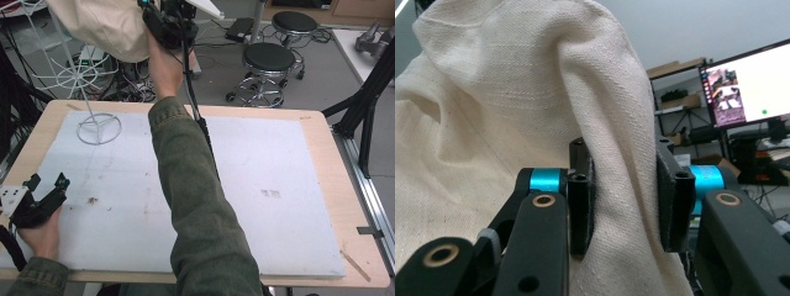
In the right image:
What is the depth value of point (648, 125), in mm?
about 93 mm
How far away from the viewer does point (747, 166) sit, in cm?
about 247.9 cm
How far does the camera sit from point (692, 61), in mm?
about 2654 mm
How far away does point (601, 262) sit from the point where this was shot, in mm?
about 83 mm
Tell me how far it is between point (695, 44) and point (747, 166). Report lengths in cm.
about 132.6 cm
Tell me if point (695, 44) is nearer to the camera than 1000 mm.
no
